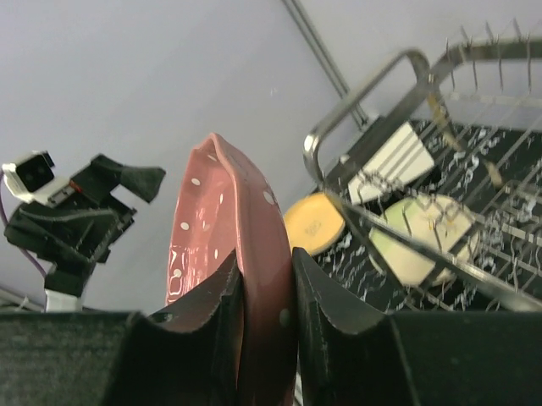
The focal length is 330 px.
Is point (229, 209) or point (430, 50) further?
point (430, 50)

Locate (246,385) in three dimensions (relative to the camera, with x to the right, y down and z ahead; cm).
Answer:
(-0.8, 5.4, 10.0)

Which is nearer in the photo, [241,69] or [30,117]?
[30,117]

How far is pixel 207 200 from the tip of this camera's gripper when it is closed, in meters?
0.110

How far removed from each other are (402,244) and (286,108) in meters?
0.762

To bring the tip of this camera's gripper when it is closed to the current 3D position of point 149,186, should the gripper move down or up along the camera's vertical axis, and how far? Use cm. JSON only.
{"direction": "up", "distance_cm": 4.7}

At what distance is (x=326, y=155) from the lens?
43.72 inches

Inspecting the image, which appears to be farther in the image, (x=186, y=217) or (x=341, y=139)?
(x=341, y=139)

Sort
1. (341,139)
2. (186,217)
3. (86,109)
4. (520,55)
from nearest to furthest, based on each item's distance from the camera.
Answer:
(186,217), (520,55), (86,109), (341,139)

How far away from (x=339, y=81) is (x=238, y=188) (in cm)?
100.1

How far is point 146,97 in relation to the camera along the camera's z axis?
809mm

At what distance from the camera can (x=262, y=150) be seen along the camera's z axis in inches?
39.24

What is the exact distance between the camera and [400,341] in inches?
1.37

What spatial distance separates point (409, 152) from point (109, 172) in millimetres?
672

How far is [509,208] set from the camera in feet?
2.032

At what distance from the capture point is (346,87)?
104.2cm

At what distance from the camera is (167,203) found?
0.915 meters

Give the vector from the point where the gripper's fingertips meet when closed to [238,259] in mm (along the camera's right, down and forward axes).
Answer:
(-10, -1, -36)

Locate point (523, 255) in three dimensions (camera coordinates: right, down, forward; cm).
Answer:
(42.3, 8.2, 55.6)

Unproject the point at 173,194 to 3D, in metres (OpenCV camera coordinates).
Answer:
(-0.279, -0.035, 0.915)

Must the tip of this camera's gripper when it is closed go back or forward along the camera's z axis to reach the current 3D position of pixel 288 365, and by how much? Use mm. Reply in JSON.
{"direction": "back", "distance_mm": 39}

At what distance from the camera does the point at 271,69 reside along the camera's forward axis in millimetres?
931

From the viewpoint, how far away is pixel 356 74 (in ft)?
3.177

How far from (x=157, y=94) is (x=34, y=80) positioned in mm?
254

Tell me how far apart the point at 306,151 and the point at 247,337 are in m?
0.301

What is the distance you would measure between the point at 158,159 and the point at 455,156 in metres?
0.735

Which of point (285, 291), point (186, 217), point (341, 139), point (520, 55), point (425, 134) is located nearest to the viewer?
point (285, 291)
